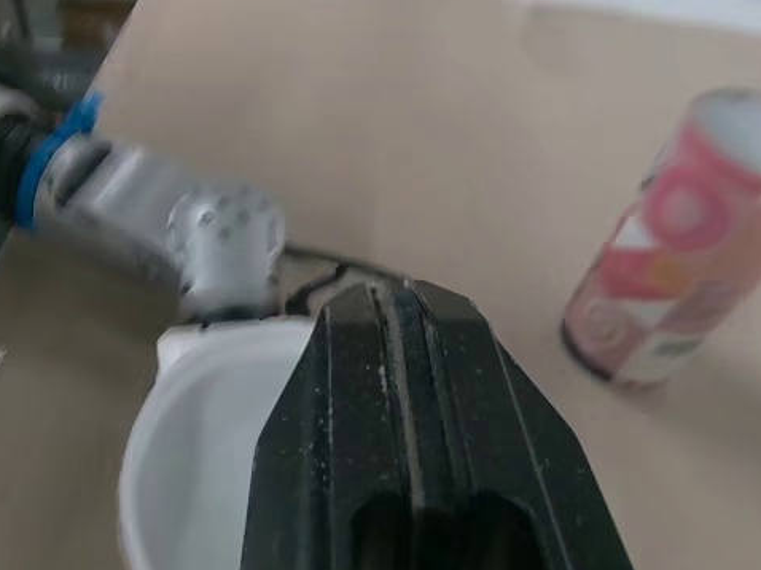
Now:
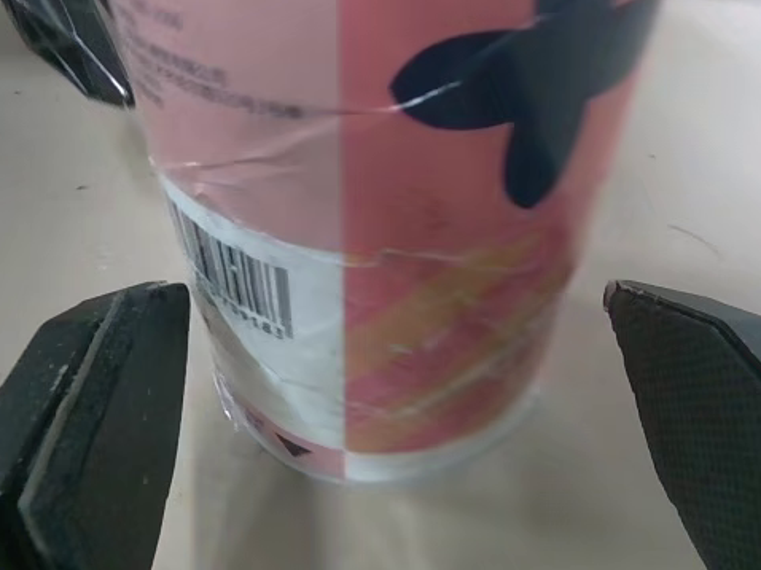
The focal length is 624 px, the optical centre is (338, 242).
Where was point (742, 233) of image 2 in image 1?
out of view
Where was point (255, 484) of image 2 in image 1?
out of view
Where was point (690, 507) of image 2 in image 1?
on the gripper
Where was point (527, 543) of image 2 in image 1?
out of view
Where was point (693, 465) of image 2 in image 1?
on the gripper
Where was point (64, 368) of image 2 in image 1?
on the gripper
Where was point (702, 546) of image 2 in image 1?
out of view
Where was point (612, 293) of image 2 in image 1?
on the gripper
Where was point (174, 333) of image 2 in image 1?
on the gripper
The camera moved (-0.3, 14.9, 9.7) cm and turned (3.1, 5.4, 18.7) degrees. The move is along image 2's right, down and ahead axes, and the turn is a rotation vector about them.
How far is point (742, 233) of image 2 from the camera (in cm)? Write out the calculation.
Same point in image 1: out of view, so can't triangulate
Estimated depth ≈ 14.5 cm
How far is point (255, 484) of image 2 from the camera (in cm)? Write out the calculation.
Same point in image 1: out of view, so can't triangulate
Estimated depth ≈ 10.3 cm
